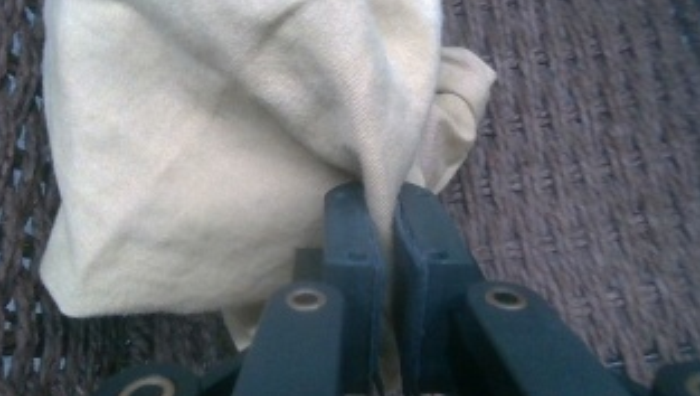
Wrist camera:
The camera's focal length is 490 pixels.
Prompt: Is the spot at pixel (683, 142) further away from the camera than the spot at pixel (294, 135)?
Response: yes

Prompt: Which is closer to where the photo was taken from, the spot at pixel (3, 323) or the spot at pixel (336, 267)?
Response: the spot at pixel (336, 267)

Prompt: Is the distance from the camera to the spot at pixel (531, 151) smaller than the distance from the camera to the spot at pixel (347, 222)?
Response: no

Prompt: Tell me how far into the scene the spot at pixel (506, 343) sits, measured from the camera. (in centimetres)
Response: ~6.3 cm

